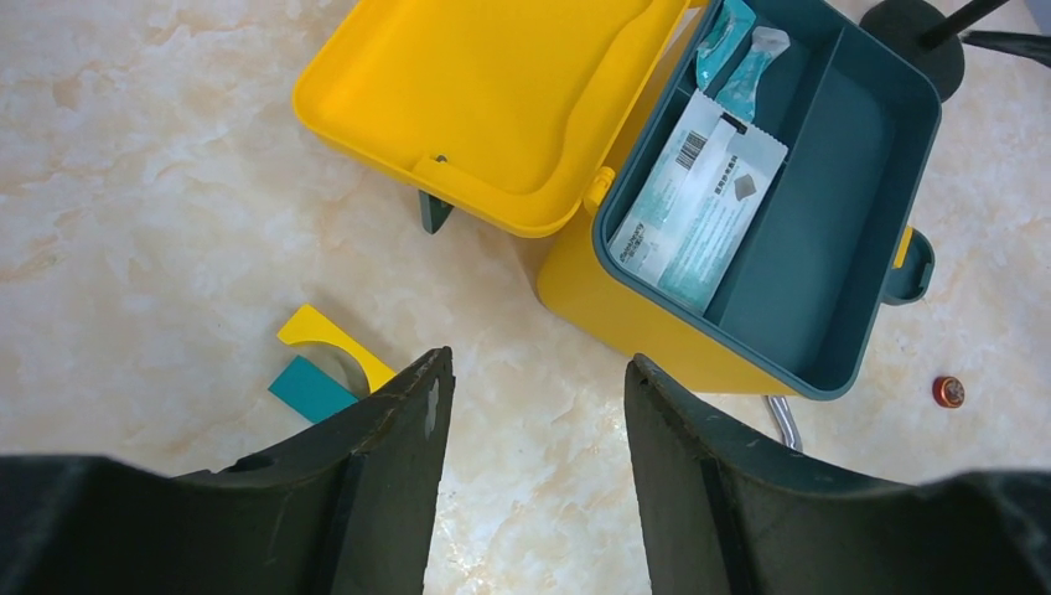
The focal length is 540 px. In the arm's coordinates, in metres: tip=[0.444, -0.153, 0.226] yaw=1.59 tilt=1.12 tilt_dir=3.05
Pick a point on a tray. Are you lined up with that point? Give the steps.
Tray: pixel (818, 211)
Where the gripper would land if it went straight down: (459, 401)
Error right in the image ≈ 0.193 m
Error up in the image ≈ 0.107 m
Image right, in the arm's axes = (cos(yaw), sin(yaw)) = (cos(1.59), sin(1.59)) = (-0.019, 1.000)
Image up, in the arm's axes = (-sin(yaw), cos(yaw)) = (-1.000, -0.019)
Move = error right · image right + error up · image up = 0.193 · (-0.019, 1.000) + 0.107 · (-1.000, -0.019) = (-0.111, 0.191) m
New position = tip + move = (0.444, -0.153) + (-0.111, 0.191) = (0.333, 0.038) m
Length of the move = √((-0.111)² + 0.191²) = 0.221 m
Lined up (within 0.02 m)? 0.221 ≥ 0.02, so no
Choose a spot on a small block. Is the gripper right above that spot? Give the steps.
Small block: pixel (311, 389)
Where the gripper would land if it went straight down: (459, 401)
Error right in the image ≈ -0.085 m
Error up in the image ≈ 0.004 m
Image right, in the arm's axes = (cos(yaw), sin(yaw)) = (cos(1.59), sin(1.59)) = (-0.019, 1.000)
Image up, in the arm's axes = (-sin(yaw), cos(yaw)) = (-1.000, -0.019)
Move = error right · image right + error up · image up = -0.085 · (-0.019, 1.000) + 0.004 · (-1.000, -0.019) = (-0.002, -0.085) m
New position = tip + move = (0.444, -0.153) + (-0.002, -0.085) = (0.442, -0.238) m
Length of the move = √((-0.002)² + (-0.085)²) = 0.085 m
Lined up (within 0.02 m)? 0.085 ≥ 0.02, so no
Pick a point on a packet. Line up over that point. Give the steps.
Packet: pixel (700, 205)
Where the gripper would land if it went straight down: (459, 401)
Error right in the image ≈ 0.107 m
Error up in the image ≈ 0.095 m
Image right, in the arm's axes = (cos(yaw), sin(yaw)) = (cos(1.59), sin(1.59)) = (-0.019, 1.000)
Image up, in the arm's axes = (-sin(yaw), cos(yaw)) = (-1.000, -0.019)
Move = error right · image right + error up · image up = 0.107 · (-0.019, 1.000) + 0.095 · (-1.000, -0.019) = (-0.097, 0.105) m
New position = tip + move = (0.444, -0.153) + (-0.097, 0.105) = (0.347, -0.048) m
Length of the move = √((-0.097)² + 0.105²) = 0.143 m
Lined up already (within 0.02 m)? 0.143 ≥ 0.02, so no
